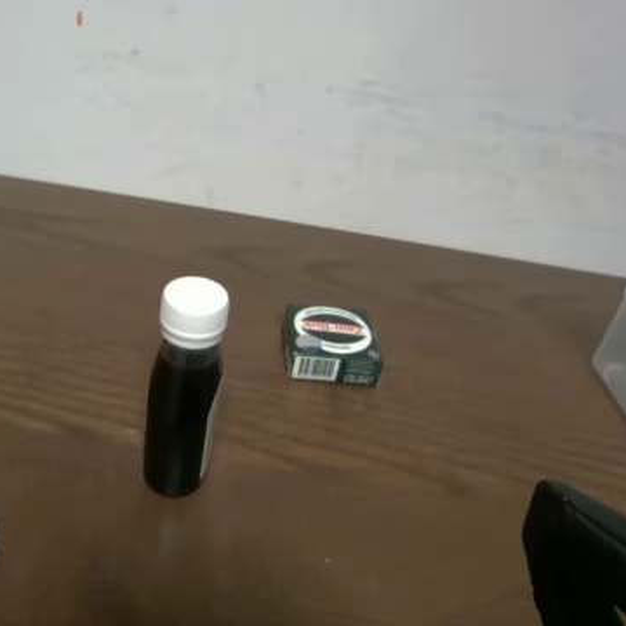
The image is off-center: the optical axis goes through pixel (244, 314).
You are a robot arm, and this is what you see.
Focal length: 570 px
What is the position of the small black bottle relative to the gripper's fingertip point, as x, y, z in m with camera axes x right, y down, z forward? (-0.026, -0.002, 0.163)
